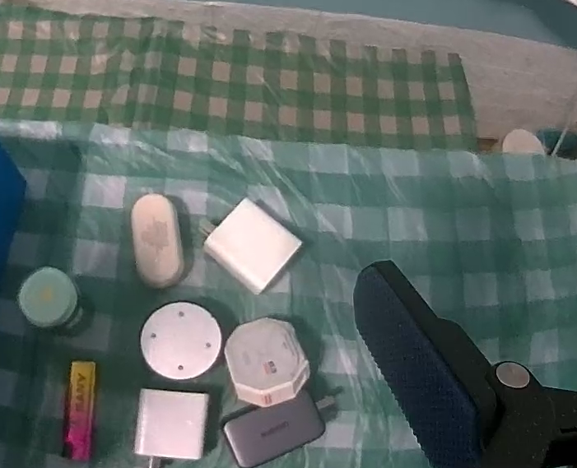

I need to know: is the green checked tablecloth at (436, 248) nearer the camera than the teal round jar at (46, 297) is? No.
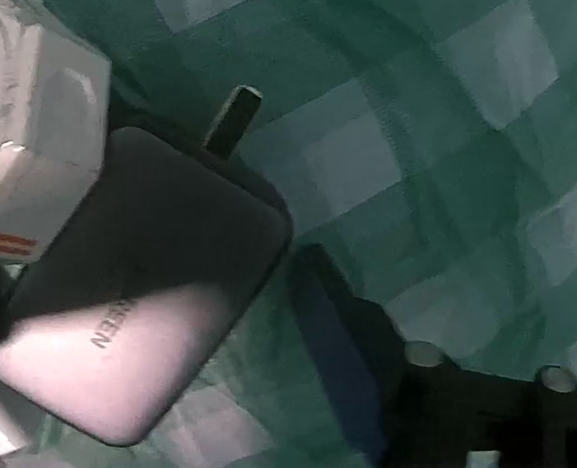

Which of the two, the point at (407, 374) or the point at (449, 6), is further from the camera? The point at (449, 6).
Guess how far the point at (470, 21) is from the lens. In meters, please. About 0.122 metres.
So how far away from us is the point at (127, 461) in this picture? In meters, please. About 0.140 metres.
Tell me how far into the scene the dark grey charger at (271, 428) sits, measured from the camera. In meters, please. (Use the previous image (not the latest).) About 0.344 metres.
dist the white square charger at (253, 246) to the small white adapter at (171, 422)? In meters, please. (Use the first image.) About 0.146 metres.
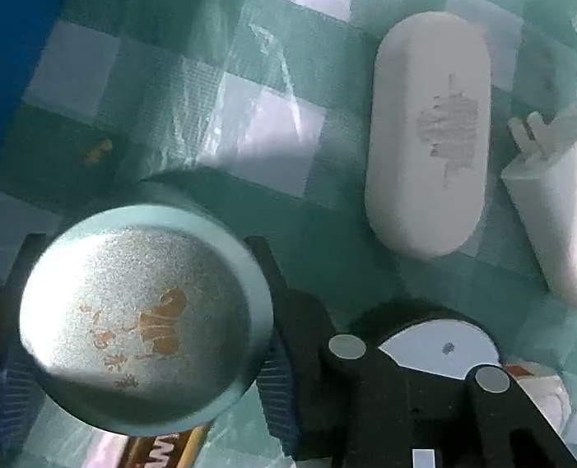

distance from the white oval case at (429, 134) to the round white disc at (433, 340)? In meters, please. About 0.060 metres.
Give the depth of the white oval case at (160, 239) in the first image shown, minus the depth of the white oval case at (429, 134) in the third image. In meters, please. 0.241 metres.
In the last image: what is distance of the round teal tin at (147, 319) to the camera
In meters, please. About 0.088 metres.
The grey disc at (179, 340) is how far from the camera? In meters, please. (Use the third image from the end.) About 0.361 metres.
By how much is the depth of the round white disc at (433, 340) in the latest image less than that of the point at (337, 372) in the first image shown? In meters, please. 0.253 metres.
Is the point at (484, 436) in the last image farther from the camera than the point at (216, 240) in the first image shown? No.
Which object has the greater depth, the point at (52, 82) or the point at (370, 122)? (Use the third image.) The point at (370, 122).
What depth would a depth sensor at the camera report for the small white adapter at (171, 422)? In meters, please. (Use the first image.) About 0.345 metres.
